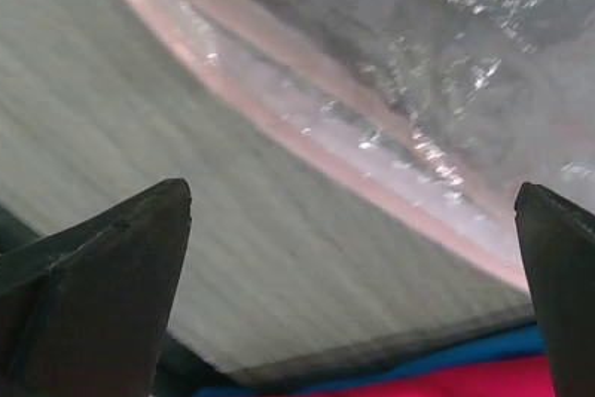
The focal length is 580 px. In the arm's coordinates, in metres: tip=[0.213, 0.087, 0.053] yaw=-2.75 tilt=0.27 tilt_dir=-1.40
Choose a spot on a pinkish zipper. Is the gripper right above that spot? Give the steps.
Pinkish zipper: at (284, 88)
Where the gripper would land: (344, 108)
Error right in the image ≈ -0.018 m
Error up in the image ≈ 0.009 m
Image right, in the arm's axes = (cos(yaw), sin(yaw)) = (cos(-2.75), sin(-2.75)) = (-0.924, -0.382)
Image up, in the arm's axes = (-sin(yaw), cos(yaw)) = (0.382, -0.924)
Move = error right × image right + error up × image up = -0.018 × (-0.924, -0.382) + 0.009 × (0.382, -0.924) = (0.020, -0.001) m
Goal = tip + move = (0.213, 0.087) + (0.020, -0.001) = (0.233, 0.086) m
Length of the move = √(0.020² + (-0.001)²) = 0.02002 m
Lined up (within 0.02 m)? 0.02002 ≥ 0.02, so no
